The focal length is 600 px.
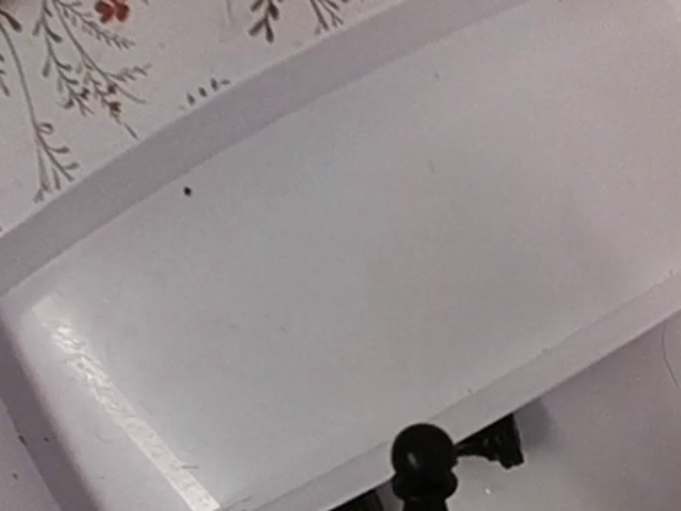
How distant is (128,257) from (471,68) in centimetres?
11.7

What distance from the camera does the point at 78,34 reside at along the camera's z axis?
185 mm

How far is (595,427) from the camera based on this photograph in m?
0.163

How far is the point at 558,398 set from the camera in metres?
0.164

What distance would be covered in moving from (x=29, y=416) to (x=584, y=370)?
17.6 cm

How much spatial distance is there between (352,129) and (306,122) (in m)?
0.014

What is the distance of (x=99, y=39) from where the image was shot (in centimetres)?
18.4

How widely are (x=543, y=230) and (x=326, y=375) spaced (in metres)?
0.076

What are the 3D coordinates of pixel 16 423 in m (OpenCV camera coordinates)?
(-0.109, 0.052, 0.176)

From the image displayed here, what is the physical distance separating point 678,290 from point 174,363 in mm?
151

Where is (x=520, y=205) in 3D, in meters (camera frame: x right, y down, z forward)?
(0.052, -0.015, 0.169)

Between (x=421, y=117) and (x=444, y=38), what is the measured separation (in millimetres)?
27

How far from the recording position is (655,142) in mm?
167

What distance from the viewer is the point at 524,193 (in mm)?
169

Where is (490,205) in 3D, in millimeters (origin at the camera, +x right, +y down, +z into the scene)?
(43, -15, 170)

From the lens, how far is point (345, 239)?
0.564 feet

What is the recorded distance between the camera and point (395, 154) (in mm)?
173

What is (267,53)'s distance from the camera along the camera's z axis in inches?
7.04
